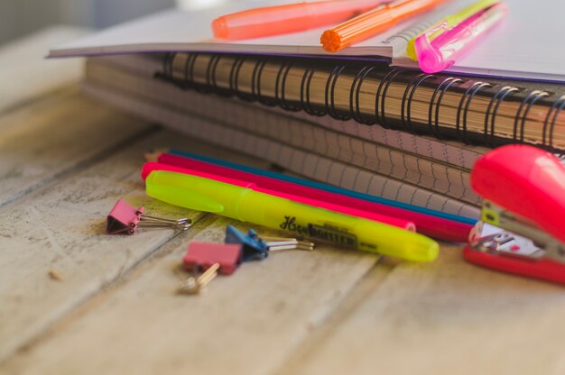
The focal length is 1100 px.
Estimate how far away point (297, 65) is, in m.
0.499
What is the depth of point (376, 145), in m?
0.490
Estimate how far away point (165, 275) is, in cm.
42.8
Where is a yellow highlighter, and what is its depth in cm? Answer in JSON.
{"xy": [289, 216], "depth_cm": 44.9}
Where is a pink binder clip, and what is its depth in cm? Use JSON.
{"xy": [138, 219], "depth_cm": 46.1}
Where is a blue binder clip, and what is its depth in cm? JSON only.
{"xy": [247, 243], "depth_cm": 43.3}
